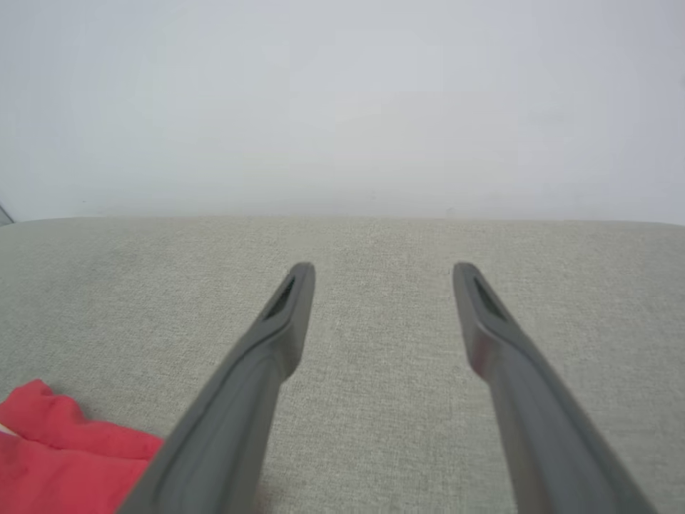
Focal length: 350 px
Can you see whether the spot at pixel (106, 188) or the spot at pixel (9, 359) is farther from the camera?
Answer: the spot at pixel (106, 188)
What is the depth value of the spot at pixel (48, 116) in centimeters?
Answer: 67.9 centimeters
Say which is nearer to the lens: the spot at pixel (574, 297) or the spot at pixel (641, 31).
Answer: the spot at pixel (574, 297)
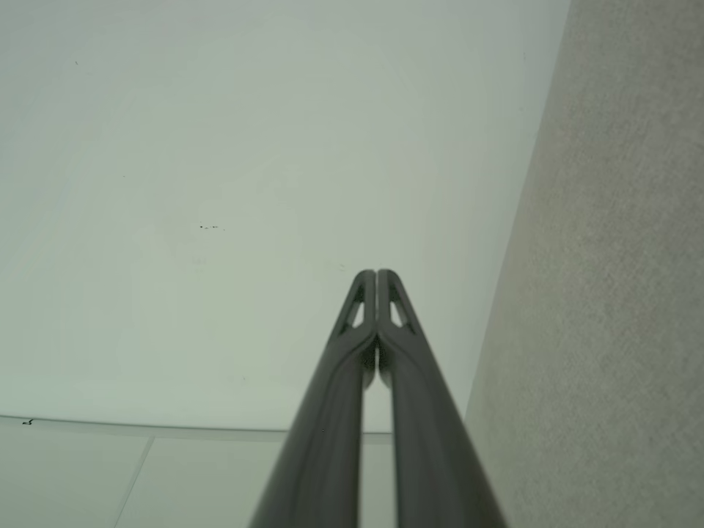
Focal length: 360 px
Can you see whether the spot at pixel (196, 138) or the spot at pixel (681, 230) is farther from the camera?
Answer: the spot at pixel (196, 138)
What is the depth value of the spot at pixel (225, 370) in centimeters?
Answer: 83.6 centimeters
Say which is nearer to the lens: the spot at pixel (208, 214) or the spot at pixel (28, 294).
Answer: the spot at pixel (208, 214)
